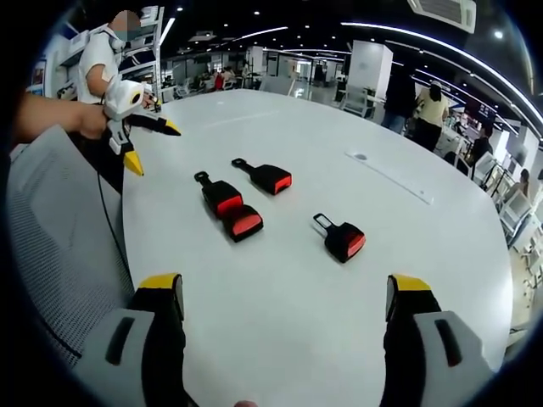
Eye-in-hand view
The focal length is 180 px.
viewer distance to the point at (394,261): 24.6 centimeters
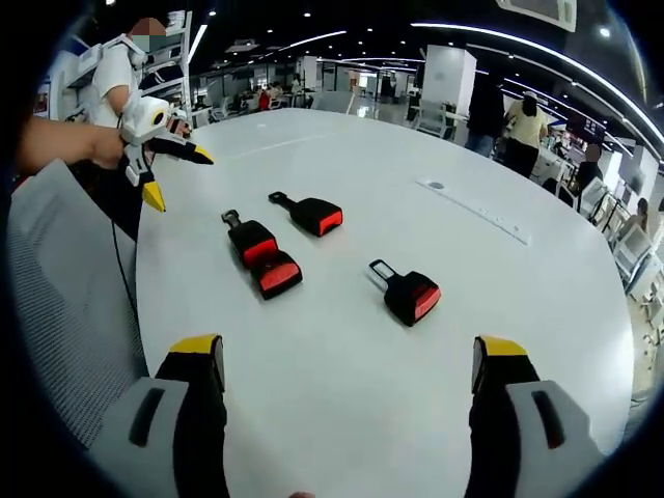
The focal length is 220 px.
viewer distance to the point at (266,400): 14.9 centimeters
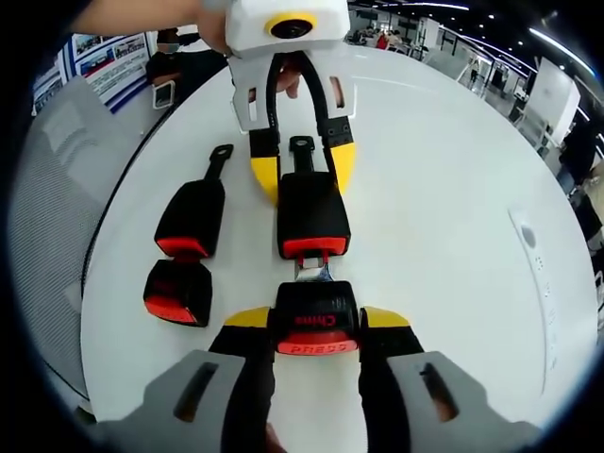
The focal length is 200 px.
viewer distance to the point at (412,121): 27.5 centimeters
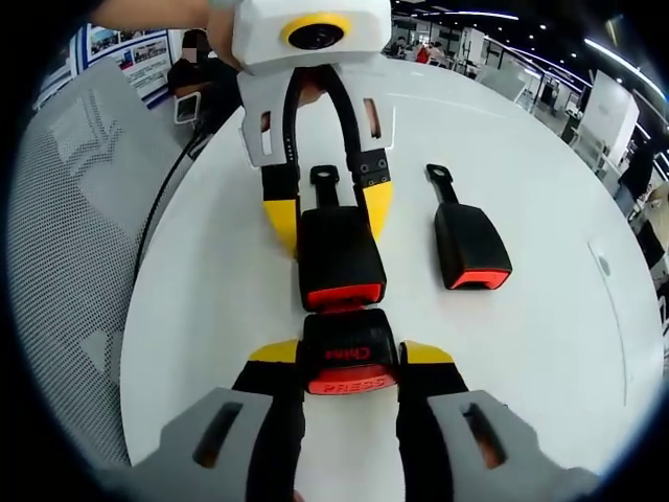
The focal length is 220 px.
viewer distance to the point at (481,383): 11.0 centimeters
